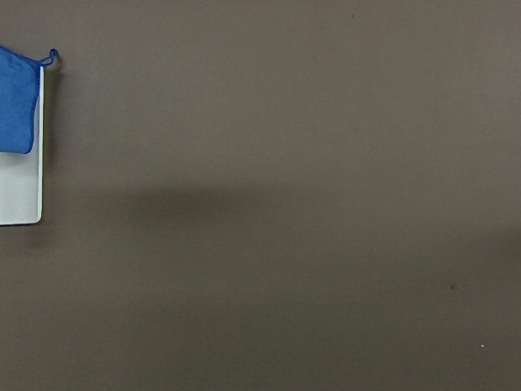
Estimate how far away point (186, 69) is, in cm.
87.6
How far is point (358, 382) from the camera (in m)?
0.82
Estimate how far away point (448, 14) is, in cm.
88.0
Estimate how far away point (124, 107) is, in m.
0.86
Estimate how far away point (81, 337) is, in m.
0.81
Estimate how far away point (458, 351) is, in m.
0.82
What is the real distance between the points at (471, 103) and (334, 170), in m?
0.23
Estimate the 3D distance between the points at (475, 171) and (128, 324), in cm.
55.0
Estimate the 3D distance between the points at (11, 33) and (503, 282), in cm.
82.7
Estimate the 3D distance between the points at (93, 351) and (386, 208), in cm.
46.3
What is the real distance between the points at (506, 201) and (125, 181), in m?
0.56
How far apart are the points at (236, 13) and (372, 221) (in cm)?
37.6
